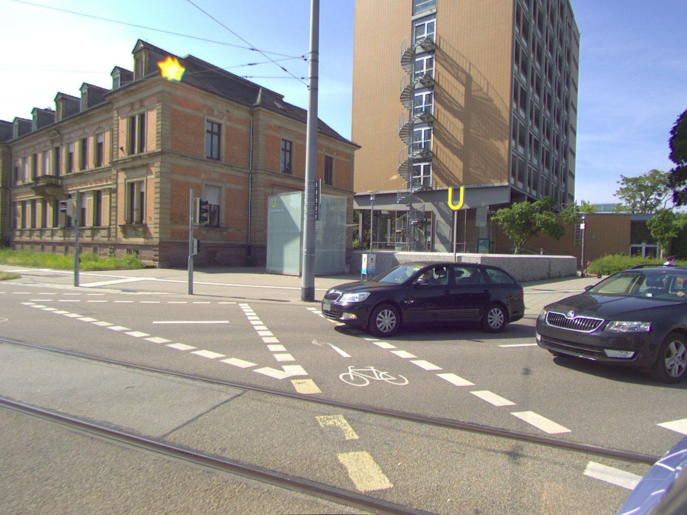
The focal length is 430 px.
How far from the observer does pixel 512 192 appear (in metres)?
44.2

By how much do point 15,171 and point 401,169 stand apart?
39.3 m

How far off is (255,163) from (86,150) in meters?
13.6

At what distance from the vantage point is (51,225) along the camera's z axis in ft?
118

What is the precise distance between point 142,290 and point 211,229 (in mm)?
12861

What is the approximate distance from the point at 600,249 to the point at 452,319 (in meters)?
38.0

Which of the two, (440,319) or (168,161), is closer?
(440,319)

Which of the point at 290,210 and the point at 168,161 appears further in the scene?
the point at 168,161

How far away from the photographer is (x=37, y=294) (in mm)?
13136

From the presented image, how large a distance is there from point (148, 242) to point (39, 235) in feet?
66.4

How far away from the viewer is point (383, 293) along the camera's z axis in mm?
7999

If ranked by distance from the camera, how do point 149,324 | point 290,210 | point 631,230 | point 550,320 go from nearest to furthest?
point 550,320
point 149,324
point 290,210
point 631,230

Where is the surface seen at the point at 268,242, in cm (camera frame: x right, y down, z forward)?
(-413, -79, 2329)

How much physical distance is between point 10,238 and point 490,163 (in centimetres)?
4811

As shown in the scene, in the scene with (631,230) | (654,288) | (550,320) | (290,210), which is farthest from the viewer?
(631,230)

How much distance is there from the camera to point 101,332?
7.18m

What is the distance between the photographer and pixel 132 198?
27080 mm

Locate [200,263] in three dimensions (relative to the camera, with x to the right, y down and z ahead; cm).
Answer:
(-905, 35, 2669)

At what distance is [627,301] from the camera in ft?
19.4

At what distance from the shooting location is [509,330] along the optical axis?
363 inches

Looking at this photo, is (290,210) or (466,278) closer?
(466,278)

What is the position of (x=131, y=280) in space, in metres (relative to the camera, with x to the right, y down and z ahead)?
(-9.01, 0.93, 17.76)

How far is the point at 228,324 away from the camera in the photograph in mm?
8767
